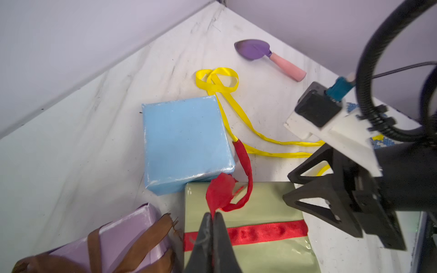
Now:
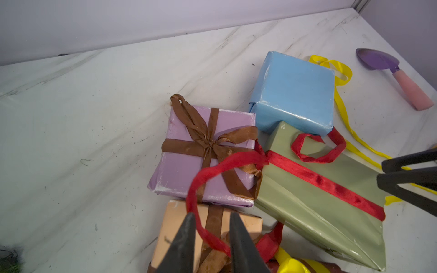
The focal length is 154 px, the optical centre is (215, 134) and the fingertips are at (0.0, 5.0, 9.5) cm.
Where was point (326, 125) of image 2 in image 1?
[228, 167]
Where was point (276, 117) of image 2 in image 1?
[178, 184]
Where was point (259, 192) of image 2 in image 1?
out of view
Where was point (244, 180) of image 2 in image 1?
out of view
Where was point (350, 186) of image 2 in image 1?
[271, 217]
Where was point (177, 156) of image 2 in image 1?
out of view
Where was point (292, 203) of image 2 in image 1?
out of view
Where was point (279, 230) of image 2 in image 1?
out of view
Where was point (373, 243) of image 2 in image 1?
[309, 266]
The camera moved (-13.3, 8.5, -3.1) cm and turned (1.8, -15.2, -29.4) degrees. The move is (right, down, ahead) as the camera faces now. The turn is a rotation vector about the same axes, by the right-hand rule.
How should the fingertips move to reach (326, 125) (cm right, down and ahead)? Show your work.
Match in image 1: (228, 167)
Lens distortion: small
Corrected for the turn = (228, 167) rotated by (-1.8, 15.2, 29.4) degrees = (249, 186)
Disparity in x = 249 - 326 = -77 px
Pixels from centre = 249 - 215 = 34 px
Depth = (focal length * move right - pixels from centre * move ahead) / disparity = (154 * (-13.3) - 34 * (-3.1)) / (-77) = (-2048.2 - (-105.4)) / (-77) = -1942.8 / (-77) = 25.2 cm
Right of the camera ~ 18.4 cm
Down from the camera ~ -1.4 cm
Offset = (right, down, depth) - fingertips = (18.4, -1.4, 25.2) - (0.0, 5.0, 9.5) = (18.4, -6.4, 15.7) cm
Would the fingertips close on that exact spot? no
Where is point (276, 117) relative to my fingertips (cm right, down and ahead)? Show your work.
Match in image 1: (178, 184)
Lens distortion: small
Corrected for the turn = (178, 184) rotated by (-1.8, 15.2, 29.4) degrees = (198, 173)
Disparity in x = 198 - 276 = -78 px
Pixels from centre = 198 - 215 = -17 px
Depth = (focal length * move right - pixels from centre * move ahead) / disparity = (154 * (-13.3) - (-17) * (-3.1)) / (-78) = (-2048.2 - 52.7) / (-78) = -2100.9 / (-78) = 26.9 cm
Right of the camera ~ 10.8 cm
Down from the camera ~ -2.8 cm
Offset = (right, down, depth) - fingertips = (10.8, -2.8, 26.9) - (0.0, 5.0, 9.5) = (10.8, -7.8, 17.4) cm
Would the fingertips close on that exact spot? no
